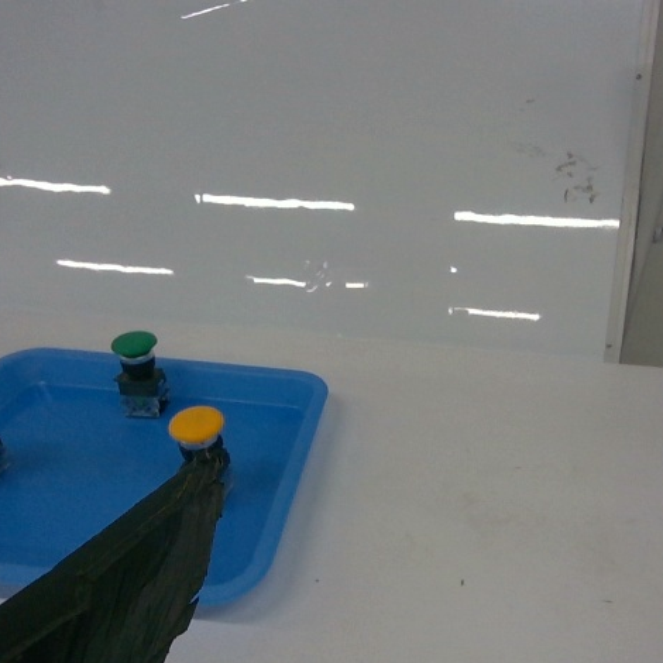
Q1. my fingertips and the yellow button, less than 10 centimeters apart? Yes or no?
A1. no

